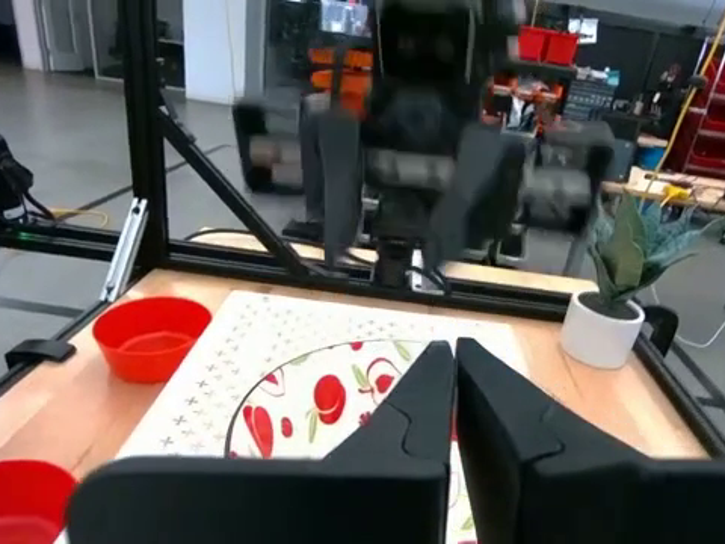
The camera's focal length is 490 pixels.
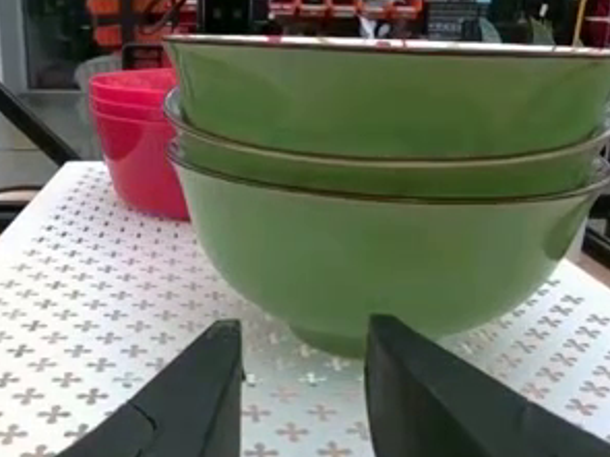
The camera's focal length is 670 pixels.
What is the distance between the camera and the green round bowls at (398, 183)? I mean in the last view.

It's about 16.5 cm away.

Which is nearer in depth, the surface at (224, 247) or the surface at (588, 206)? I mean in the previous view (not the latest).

The surface at (588, 206), I think.

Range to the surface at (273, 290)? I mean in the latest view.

The camera is 18.7 cm from the surface at (273, 290).

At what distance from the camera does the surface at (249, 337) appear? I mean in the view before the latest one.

34.0 cm from the camera.

